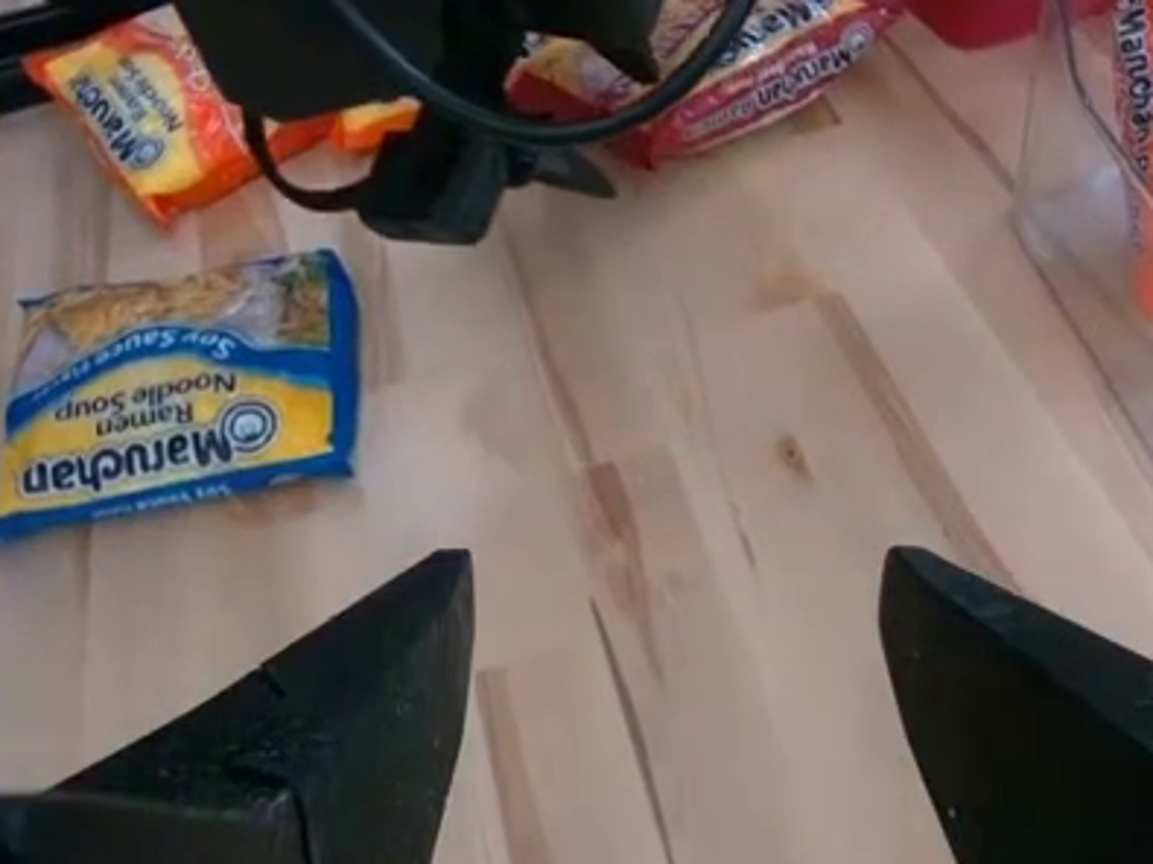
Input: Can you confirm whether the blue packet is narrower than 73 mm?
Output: No.
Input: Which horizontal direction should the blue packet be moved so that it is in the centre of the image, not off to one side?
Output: Right.
